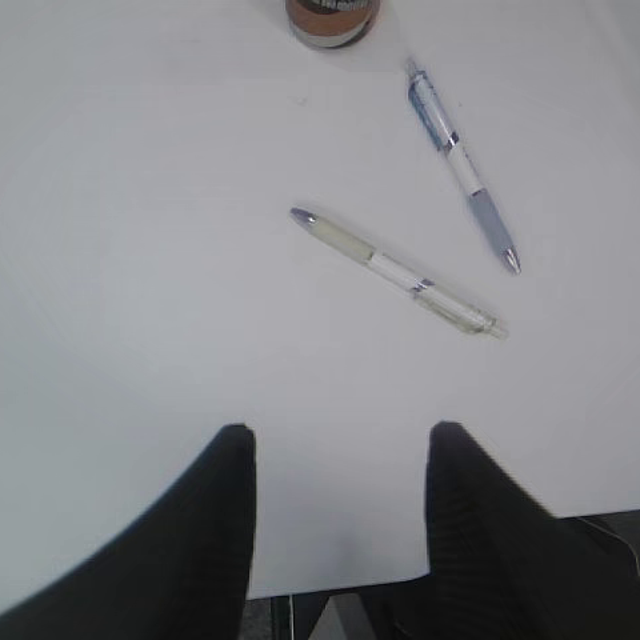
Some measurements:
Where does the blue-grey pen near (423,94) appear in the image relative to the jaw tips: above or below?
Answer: above
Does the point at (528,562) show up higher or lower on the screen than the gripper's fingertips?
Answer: lower
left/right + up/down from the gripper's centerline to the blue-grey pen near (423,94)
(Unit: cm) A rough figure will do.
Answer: 5cm right, 5cm up
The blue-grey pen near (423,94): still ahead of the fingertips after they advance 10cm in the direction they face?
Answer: yes
